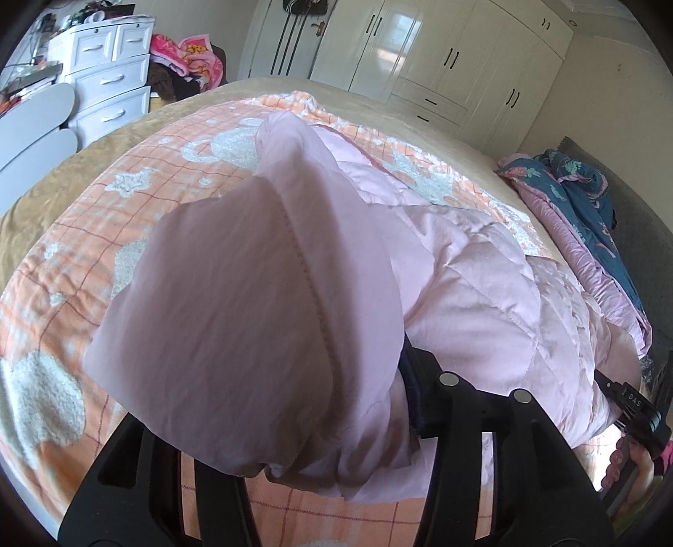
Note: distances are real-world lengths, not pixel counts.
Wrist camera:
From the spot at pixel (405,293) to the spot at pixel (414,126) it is 51.9 inches.
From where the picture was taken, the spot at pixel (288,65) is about 93.1 inches away.
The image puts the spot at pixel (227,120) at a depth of 17.5 inches.
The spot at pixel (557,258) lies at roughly 25.8 inches from the camera.
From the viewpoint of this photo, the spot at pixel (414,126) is 45.4 inches away.
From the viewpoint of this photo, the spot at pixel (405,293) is 5.1 inches away.
